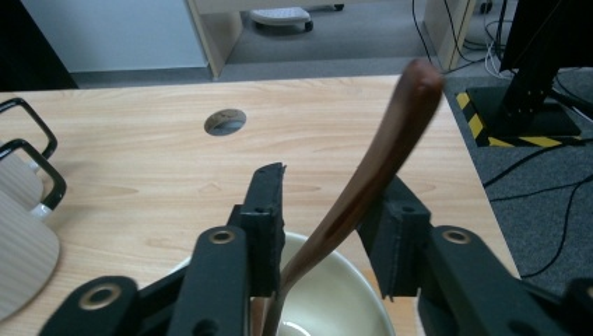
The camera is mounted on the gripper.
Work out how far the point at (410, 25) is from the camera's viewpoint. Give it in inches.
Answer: 66.5 inches
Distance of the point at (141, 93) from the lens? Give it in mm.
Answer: 416 millimetres
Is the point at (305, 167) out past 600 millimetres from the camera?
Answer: nope
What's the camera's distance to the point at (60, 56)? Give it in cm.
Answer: 153.2 centimetres
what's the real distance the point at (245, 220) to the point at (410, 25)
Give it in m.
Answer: 1.921 metres
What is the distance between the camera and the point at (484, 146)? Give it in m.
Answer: 1.085 metres
